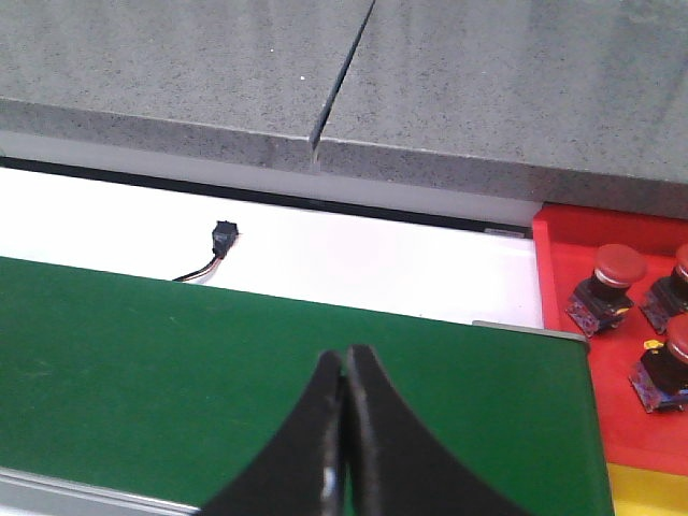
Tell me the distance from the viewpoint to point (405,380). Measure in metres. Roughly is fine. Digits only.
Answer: 0.34
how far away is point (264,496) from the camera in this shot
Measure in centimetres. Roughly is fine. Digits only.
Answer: 6
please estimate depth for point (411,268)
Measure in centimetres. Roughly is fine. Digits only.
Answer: 50
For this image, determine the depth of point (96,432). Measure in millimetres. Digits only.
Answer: 313
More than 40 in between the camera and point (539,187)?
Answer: nope
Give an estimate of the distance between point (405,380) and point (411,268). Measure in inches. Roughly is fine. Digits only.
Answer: 7
